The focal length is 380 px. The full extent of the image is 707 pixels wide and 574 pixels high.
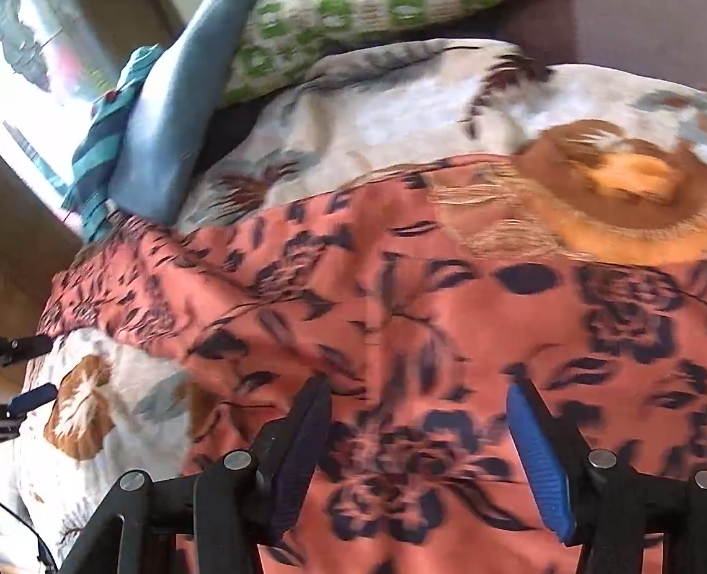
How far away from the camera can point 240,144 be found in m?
0.442

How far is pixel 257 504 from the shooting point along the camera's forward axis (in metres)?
0.068

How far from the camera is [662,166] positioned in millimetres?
194

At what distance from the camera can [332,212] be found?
277mm

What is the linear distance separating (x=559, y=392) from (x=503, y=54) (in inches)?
12.78

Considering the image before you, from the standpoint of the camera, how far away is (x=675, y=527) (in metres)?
0.045

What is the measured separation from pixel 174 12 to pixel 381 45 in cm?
83.7

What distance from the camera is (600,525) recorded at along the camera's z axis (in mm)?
48

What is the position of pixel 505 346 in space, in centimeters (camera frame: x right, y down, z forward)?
(6.9, 2.8, 16.4)

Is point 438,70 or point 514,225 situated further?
point 438,70

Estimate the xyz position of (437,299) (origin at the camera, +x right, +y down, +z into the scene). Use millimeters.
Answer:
(43, 6, 195)

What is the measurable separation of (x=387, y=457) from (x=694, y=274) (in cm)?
20.0

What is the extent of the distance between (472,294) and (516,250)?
0.058 meters

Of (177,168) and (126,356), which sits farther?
(177,168)

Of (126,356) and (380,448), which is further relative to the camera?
(126,356)

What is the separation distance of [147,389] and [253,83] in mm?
370

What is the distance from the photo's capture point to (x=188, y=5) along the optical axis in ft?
2.608

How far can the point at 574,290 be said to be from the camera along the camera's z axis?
0.170 meters

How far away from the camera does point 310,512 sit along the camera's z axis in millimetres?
173

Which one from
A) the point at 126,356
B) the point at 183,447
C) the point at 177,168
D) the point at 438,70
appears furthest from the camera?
the point at 177,168

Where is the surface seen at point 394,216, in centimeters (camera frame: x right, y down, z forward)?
(2.8, -4.8, 25.9)

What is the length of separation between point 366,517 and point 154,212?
0.404 metres

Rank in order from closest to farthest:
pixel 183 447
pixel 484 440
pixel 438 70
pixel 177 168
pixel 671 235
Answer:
pixel 484 440
pixel 671 235
pixel 183 447
pixel 438 70
pixel 177 168
